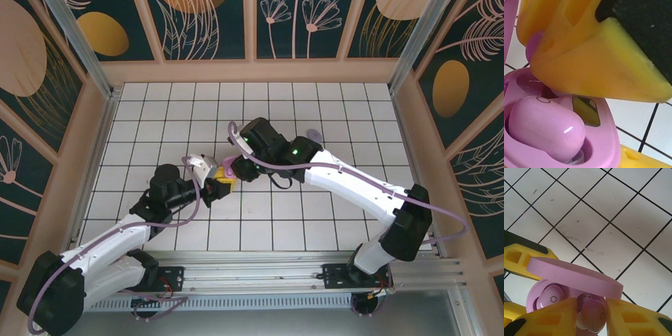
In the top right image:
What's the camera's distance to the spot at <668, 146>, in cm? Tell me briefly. 37.7 centimetres or so.
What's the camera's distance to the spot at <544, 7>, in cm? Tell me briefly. 9.2 centimetres or so.
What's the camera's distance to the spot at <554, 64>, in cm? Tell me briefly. 7.3 centimetres or so.
